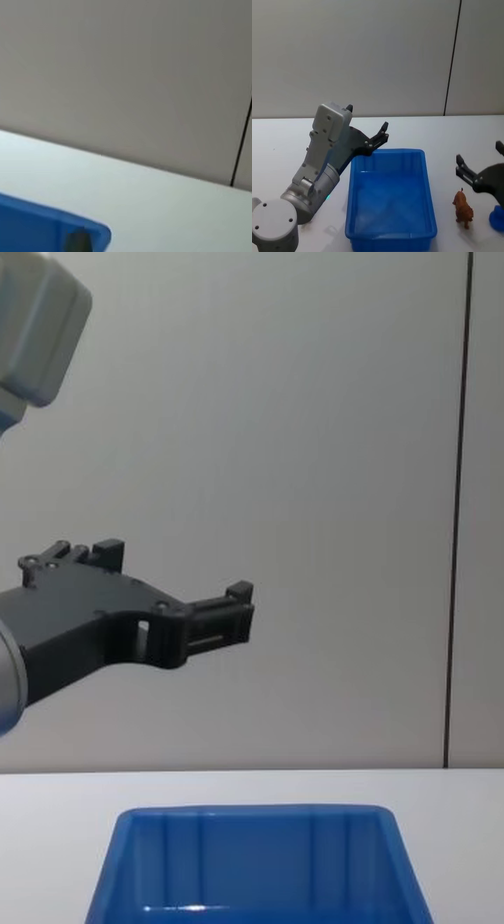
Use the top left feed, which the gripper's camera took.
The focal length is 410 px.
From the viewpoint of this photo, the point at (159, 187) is 57 cm away.
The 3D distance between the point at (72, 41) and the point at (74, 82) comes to 6 cm.
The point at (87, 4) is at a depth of 55 cm.
